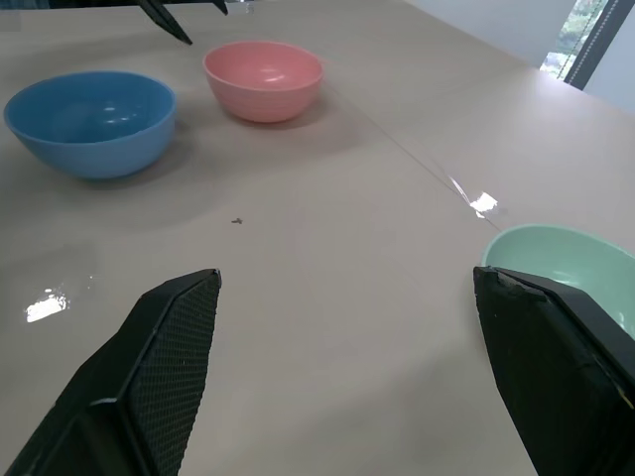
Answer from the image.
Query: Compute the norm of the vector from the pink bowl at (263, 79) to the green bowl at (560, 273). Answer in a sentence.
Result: The actual distance between the pink bowl at (263, 79) and the green bowl at (560, 273) is close to 38.4cm.
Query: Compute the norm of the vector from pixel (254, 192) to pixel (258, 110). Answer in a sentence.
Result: The actual distance between pixel (254, 192) and pixel (258, 110) is close to 10.5cm.
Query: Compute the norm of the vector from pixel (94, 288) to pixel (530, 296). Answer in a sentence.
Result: The actual distance between pixel (94, 288) and pixel (530, 296) is close to 28.0cm.
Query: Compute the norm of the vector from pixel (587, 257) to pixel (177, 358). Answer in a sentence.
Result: The actual distance between pixel (587, 257) and pixel (177, 358) is close to 31.6cm.
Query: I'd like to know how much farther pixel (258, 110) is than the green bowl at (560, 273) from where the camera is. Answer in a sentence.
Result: The depth gap between the green bowl at (560, 273) and the farther pixel (258, 110) is 11.6cm.
